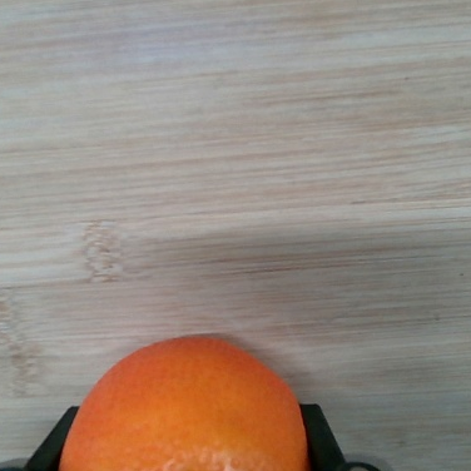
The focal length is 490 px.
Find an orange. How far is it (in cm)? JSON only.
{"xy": [186, 457], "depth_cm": 10.7}
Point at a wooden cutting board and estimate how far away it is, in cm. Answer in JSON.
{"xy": [343, 167], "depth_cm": 13.7}
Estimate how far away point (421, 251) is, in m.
0.14
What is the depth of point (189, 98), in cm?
13.3
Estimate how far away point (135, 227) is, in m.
0.14
